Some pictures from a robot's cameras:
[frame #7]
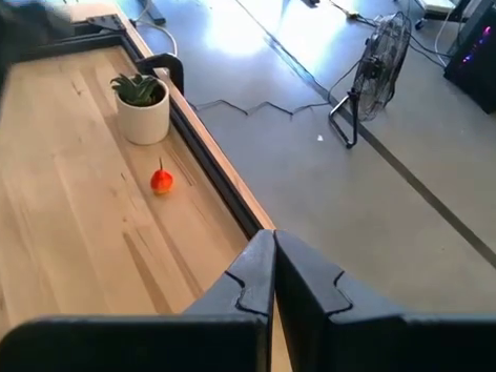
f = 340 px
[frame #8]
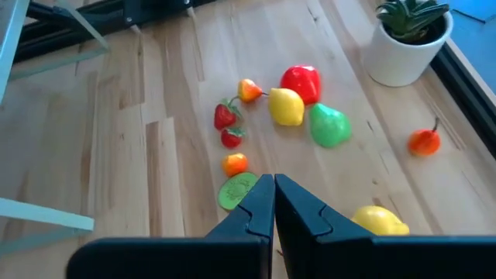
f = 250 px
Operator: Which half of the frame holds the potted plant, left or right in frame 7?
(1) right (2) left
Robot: 2
